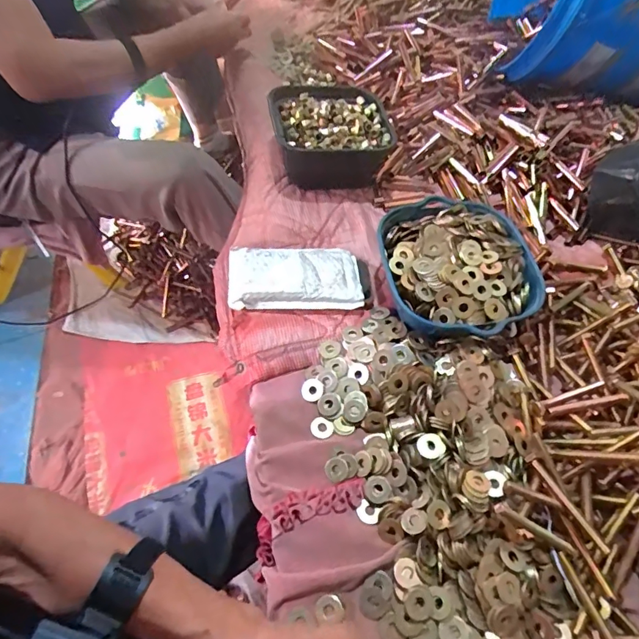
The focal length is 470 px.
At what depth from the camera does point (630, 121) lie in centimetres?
76.2

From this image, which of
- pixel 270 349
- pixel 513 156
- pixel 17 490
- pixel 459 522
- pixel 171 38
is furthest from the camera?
pixel 171 38

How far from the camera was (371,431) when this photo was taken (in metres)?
0.50

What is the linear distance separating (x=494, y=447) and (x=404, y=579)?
0.514 feet

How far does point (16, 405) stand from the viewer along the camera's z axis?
0.96 meters

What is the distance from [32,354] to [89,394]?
17.8 centimetres

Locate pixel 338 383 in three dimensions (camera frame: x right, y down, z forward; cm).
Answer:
(2.1, 7.3, 52.3)

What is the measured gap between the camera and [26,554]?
13.76 inches

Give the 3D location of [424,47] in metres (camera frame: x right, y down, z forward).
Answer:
(0.196, -0.506, 0.868)

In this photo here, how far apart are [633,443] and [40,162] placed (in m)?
0.89

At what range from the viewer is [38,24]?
593mm

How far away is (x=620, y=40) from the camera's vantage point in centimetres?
70.1

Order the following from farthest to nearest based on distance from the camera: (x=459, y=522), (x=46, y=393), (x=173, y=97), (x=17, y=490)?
1. (x=173, y=97)
2. (x=46, y=393)
3. (x=459, y=522)
4. (x=17, y=490)

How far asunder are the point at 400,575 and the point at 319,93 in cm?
65.4

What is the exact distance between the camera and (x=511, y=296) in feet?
1.76

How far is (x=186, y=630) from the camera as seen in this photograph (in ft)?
1.17

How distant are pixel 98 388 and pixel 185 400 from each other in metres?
0.19

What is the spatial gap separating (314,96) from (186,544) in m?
0.63

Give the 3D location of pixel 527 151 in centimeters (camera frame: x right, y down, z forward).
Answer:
(31.1, -25.1, 69.6)

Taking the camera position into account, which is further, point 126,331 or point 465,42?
point 126,331

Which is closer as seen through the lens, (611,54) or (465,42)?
(611,54)

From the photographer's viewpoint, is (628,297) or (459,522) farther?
(628,297)

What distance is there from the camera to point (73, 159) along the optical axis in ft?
2.63
